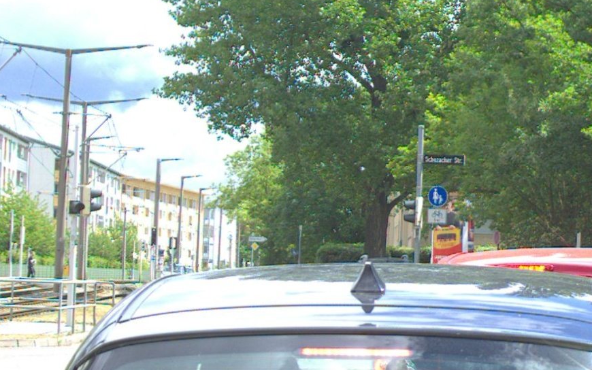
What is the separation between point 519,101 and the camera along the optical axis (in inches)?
2051

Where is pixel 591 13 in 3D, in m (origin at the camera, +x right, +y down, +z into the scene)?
(7.00, -4.02, 55.20)

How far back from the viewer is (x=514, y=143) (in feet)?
167

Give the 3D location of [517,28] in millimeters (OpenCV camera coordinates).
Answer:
(5236, -3675, 55098)

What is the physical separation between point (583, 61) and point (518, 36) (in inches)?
348

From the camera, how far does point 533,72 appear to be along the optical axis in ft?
165

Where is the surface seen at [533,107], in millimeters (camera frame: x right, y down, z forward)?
(4918, -1591, 48274)

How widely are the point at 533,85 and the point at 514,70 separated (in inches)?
122

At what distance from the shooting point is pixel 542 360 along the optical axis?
437cm

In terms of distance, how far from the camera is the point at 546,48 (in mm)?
54876

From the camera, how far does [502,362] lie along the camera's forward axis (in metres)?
4.54

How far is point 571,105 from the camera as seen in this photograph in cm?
4523

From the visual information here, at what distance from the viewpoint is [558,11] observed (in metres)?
52.8

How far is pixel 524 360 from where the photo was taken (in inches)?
172
